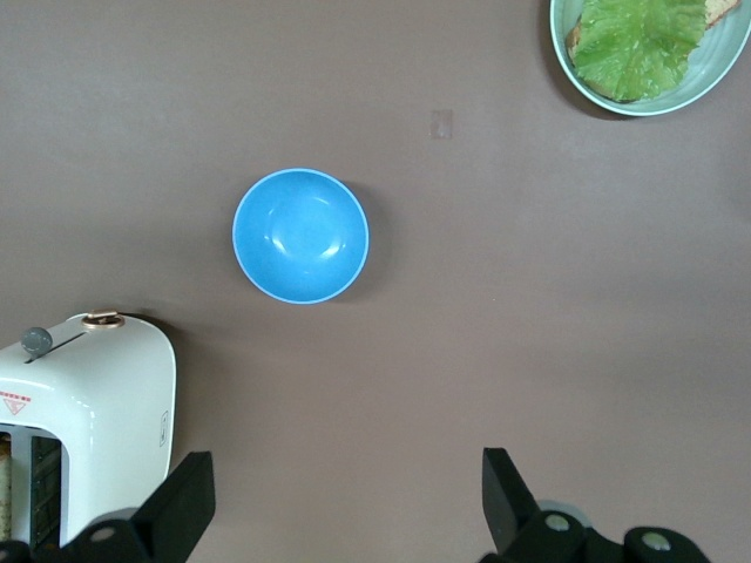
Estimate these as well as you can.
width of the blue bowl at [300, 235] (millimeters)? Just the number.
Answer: 134
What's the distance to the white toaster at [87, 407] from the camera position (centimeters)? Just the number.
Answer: 37.9
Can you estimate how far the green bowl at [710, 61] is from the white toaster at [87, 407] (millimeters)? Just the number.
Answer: 676
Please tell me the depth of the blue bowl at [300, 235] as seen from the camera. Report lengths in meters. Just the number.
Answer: 0.496
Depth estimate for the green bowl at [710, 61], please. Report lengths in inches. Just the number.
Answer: 18.1
